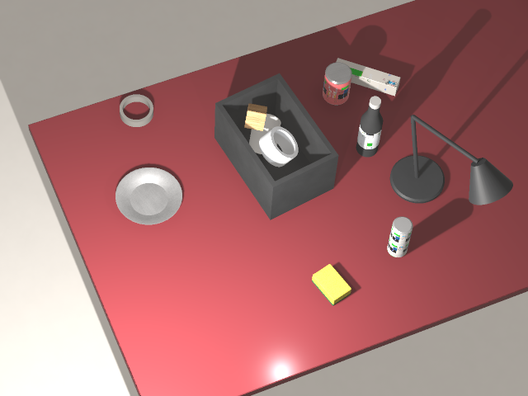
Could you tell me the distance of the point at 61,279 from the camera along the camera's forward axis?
16.251 feet

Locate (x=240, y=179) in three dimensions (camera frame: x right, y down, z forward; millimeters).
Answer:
(-64, -50, 4233)

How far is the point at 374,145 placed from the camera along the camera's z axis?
13.912 ft

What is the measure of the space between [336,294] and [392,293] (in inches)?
6.11

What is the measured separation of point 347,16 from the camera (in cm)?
552.8

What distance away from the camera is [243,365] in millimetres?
3954

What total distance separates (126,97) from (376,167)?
0.718 m

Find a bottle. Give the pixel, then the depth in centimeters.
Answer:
[370,129], 416.6 centimeters

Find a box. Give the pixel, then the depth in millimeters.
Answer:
(373, 77), 4371 millimeters

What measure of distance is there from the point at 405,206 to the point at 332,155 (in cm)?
27.5

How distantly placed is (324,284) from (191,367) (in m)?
0.409

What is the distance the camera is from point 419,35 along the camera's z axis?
4.505 metres

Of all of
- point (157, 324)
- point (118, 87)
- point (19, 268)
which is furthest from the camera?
point (118, 87)

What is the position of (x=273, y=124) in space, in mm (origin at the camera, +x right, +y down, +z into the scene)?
(26, -201, 4257)

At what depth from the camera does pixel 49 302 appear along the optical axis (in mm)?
4910

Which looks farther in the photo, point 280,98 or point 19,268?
point 19,268

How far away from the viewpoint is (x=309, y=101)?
4.373 metres

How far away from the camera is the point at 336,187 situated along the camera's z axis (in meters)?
4.232

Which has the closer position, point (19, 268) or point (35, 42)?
point (19, 268)
